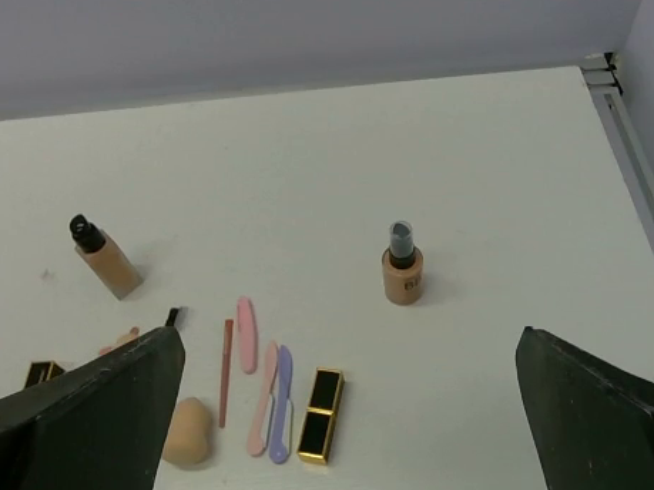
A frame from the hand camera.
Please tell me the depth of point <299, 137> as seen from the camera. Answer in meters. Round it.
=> 0.67
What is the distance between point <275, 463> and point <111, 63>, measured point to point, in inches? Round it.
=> 22
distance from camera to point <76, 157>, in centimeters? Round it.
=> 70
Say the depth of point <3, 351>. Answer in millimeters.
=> 550
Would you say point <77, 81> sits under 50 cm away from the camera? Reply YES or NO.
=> NO
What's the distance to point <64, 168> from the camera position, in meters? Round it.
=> 0.69
